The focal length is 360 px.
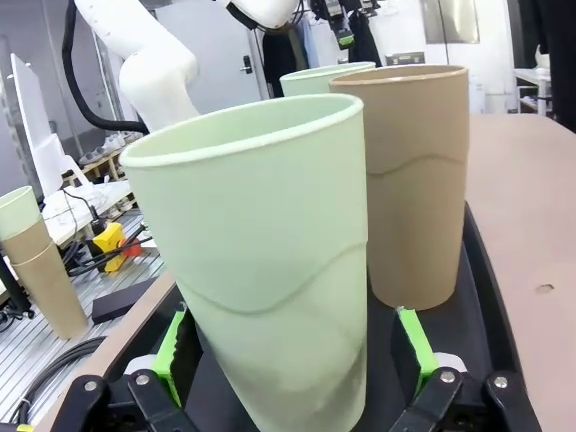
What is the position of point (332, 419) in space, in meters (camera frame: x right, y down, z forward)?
(0.020, 0.091, 0.144)

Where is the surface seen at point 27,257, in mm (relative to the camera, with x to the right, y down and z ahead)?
(-380, 60, 432)

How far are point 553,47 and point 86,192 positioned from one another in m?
2.287

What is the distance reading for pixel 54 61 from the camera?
2.590 metres

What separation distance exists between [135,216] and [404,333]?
3.126ft

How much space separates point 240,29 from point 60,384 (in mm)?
3848

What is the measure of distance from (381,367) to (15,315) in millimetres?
616

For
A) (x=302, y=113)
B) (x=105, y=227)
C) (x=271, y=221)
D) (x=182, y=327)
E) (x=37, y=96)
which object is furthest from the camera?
(x=37, y=96)

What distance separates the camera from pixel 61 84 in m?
2.706

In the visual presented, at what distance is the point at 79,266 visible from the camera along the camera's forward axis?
0.670 m

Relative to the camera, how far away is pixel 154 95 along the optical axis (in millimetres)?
581

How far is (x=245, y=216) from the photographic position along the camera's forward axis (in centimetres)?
8.9

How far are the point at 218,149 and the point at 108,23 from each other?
0.678 m

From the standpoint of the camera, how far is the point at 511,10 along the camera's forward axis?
2896 mm

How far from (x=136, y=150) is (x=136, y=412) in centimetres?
8.8

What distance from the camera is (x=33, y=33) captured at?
7.678ft

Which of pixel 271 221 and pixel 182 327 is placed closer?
pixel 271 221

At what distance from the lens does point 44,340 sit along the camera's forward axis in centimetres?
50.9

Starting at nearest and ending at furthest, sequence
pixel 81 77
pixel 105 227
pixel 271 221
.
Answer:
pixel 271 221 < pixel 105 227 < pixel 81 77

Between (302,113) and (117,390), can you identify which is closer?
(117,390)

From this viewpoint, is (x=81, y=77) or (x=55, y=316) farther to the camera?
(x=81, y=77)

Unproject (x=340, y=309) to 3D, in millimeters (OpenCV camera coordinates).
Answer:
(17, 31, 116)

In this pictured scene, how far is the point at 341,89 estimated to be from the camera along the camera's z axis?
18.8cm
